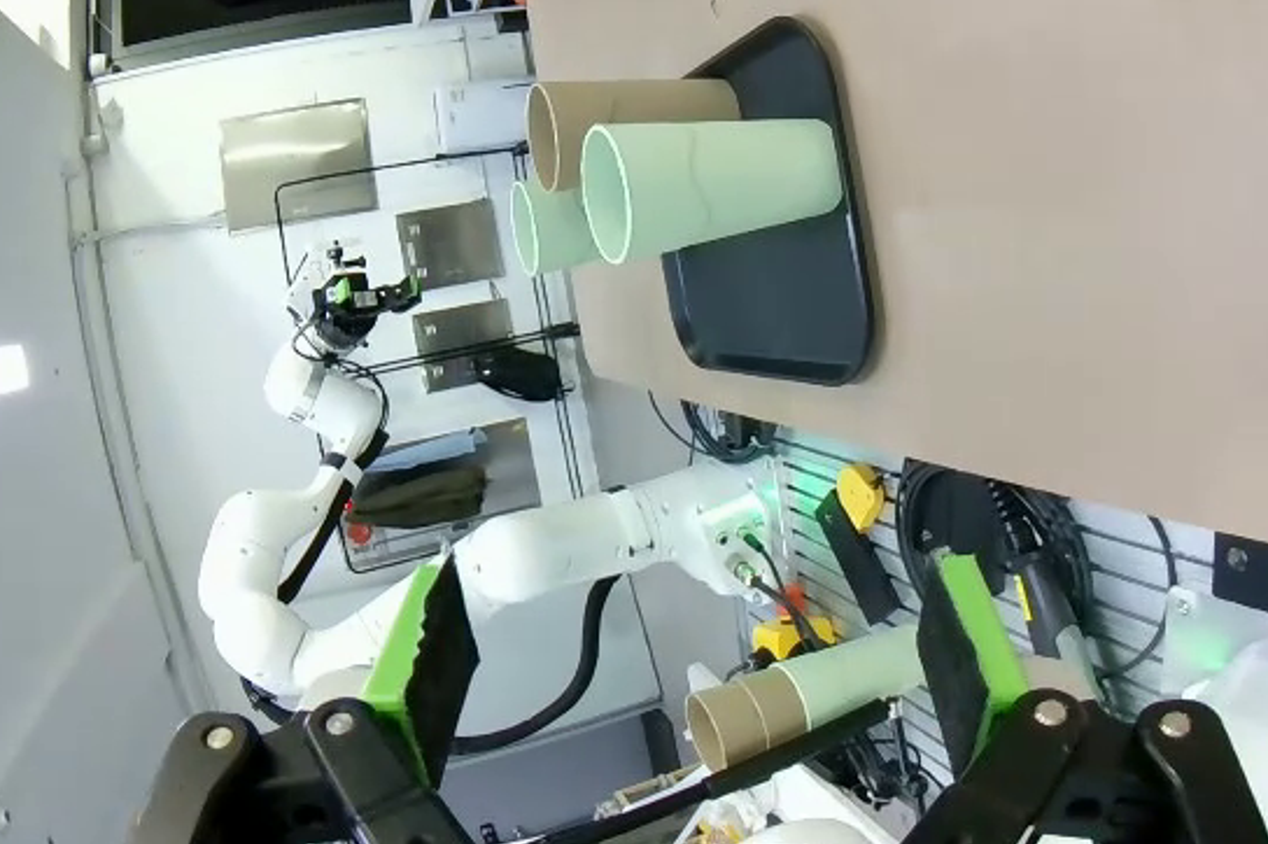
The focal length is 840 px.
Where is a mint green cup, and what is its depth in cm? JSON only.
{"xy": [665, 187], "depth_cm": 48.7}
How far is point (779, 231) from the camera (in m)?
0.643
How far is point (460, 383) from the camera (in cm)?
428.9
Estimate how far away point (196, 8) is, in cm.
366.4
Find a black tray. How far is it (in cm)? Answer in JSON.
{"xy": [775, 299], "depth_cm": 67.5}
